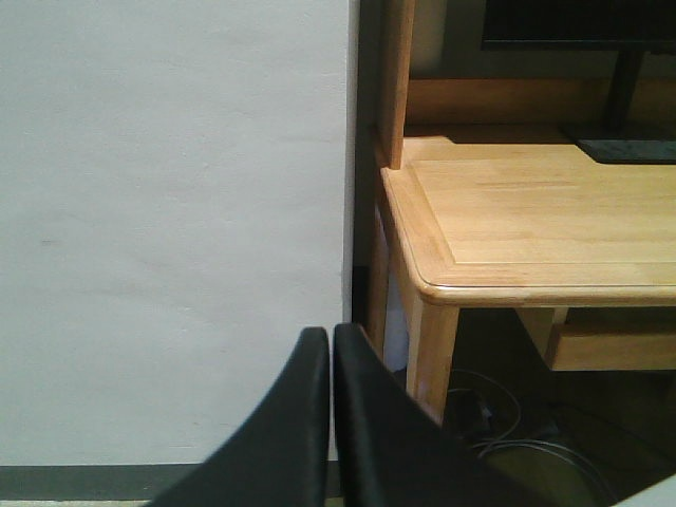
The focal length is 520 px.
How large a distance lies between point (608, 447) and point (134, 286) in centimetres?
112.1

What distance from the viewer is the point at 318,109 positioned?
706mm

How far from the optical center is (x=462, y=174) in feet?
2.413

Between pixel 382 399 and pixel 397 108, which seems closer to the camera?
pixel 382 399

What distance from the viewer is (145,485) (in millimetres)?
1037

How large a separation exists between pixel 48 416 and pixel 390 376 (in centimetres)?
104.5

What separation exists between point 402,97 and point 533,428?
0.952 m

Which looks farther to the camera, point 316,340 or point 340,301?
point 340,301

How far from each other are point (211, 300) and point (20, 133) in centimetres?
35.9

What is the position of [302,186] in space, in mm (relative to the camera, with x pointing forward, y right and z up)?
(758, -36, 64)

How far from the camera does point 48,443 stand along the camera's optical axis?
979 mm

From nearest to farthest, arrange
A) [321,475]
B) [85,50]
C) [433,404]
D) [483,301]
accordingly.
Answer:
[321,475] → [483,301] → [433,404] → [85,50]

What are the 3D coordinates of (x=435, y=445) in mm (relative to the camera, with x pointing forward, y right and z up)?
(72, 15, -29)

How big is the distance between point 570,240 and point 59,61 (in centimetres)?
64.9

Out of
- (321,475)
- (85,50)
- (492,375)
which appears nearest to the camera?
(321,475)

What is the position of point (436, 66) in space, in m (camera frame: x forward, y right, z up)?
(0.929, 0.193, 0.291)

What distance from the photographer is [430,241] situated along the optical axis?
57.0cm

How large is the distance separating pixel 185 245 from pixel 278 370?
0.285m

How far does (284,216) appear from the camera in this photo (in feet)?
2.560

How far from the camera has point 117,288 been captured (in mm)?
829

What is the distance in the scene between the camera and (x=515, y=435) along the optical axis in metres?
1.250

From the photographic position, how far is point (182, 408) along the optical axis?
952mm
